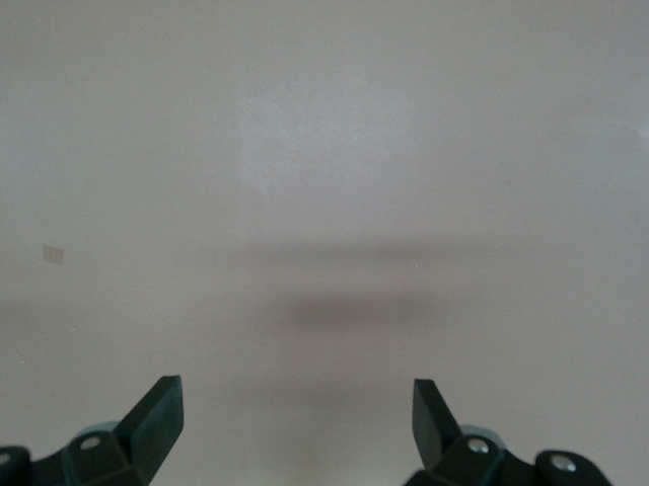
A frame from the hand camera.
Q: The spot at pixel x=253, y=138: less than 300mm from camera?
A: no
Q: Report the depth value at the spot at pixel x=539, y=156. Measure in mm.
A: About 537mm from the camera.
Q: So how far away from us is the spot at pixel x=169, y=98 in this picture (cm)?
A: It's 53.7cm away.
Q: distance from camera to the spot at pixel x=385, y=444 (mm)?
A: The spot at pixel x=385, y=444 sits about 600mm away.
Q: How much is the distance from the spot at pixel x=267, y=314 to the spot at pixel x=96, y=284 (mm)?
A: Estimated: 256mm.
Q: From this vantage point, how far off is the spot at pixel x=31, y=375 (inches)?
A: 23.5in from the camera.
